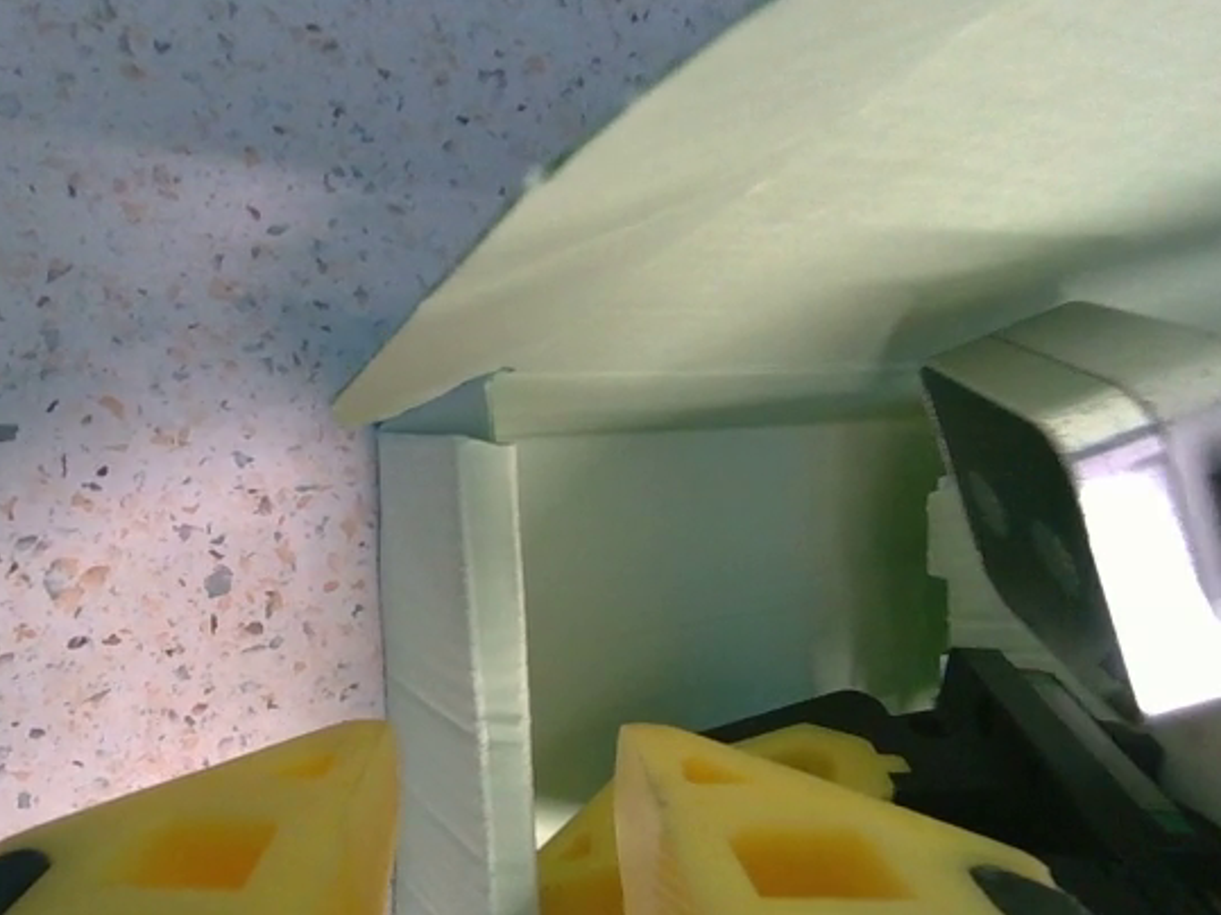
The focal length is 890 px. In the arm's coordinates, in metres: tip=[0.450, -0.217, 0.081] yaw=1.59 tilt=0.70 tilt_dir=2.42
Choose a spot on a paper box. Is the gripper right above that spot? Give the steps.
Paper box: at (660, 465)
Going straight down, the gripper lands at: (319, 650)
Offset right in the picture ~ 0.069 m
Offset up in the picture ~ 0.032 m
Picture right, in the arm's axes = (cos(yaw), sin(yaw)) = (cos(1.59), sin(1.59)) = (-0.019, 1.000)
Picture up, in the arm's axes = (-sin(yaw), cos(yaw)) = (-1.000, -0.019)
Move = offset right * picture right + offset up * picture up = 0.069 * (-0.019, 1.000) + 0.032 * (-1.000, -0.019) = (-0.033, 0.068) m
Goal = tip + move = (0.450, -0.217) + (-0.033, 0.068) = (0.417, -0.149) m
Distance to move = sqrt((-0.033)**2 + 0.068**2) = 0.076 m
Lined up (within 0.02 m)? 0.076 >= 0.02, so no
